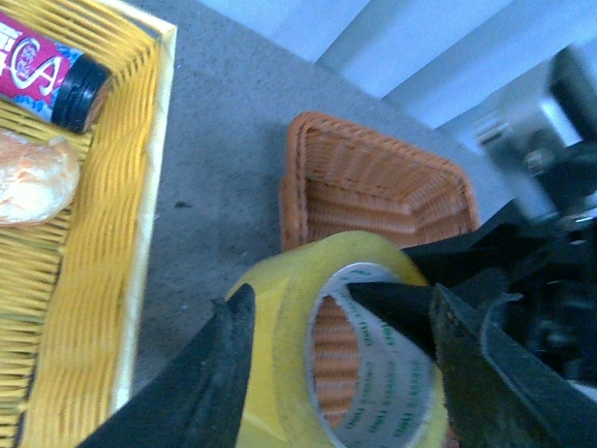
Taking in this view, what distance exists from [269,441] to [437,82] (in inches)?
19.39

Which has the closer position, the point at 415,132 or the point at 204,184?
the point at 204,184

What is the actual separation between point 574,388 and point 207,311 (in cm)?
25.8

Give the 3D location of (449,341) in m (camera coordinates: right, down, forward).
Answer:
(0.034, 0.027, 0.087)

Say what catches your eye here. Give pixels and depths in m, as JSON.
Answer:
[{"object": "tape", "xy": [284, 349], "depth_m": 0.129}, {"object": "brown basket", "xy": [380, 183], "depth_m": 0.416}, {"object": "bottle", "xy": [41, 62], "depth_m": 0.221}]

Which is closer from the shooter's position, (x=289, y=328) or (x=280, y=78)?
(x=289, y=328)

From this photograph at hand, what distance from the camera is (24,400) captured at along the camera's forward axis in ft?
0.69

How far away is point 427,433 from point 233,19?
0.41 metres

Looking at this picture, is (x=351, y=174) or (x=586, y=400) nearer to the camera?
(x=586, y=400)

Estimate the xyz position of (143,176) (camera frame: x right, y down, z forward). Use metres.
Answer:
(-0.091, -0.028, 0.228)

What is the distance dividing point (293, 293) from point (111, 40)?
23.1 cm

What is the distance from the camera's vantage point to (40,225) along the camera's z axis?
23.7 cm

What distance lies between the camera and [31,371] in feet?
0.71

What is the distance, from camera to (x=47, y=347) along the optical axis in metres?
0.22

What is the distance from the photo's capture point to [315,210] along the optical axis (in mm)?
369

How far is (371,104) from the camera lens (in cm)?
50.9

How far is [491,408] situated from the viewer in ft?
0.23

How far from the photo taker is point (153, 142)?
0.770 ft
